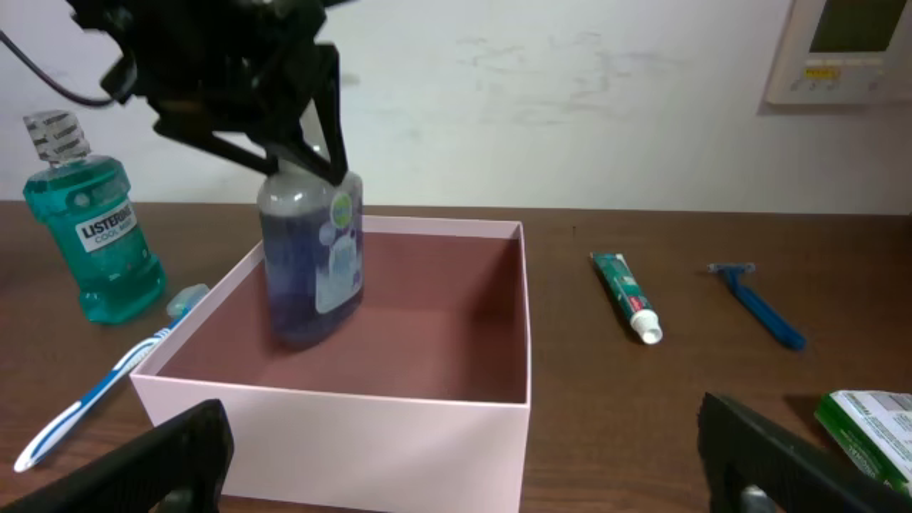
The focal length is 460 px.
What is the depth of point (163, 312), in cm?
42.3
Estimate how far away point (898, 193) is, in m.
0.587
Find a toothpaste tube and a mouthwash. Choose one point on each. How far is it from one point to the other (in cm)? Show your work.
Toothpaste tube: at (609, 262), depth ≈ 46.7 cm
Mouthwash: at (77, 200), depth ≈ 36.0 cm
Difference across the image ≈ 45.6 cm
Depth difference = 46.7 - 36.0 = 10.7 cm
Total distance = √(difference across the image² + depth difference²) = √(45.6² + 10.7²) = 46.8 cm
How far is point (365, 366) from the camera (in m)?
0.360
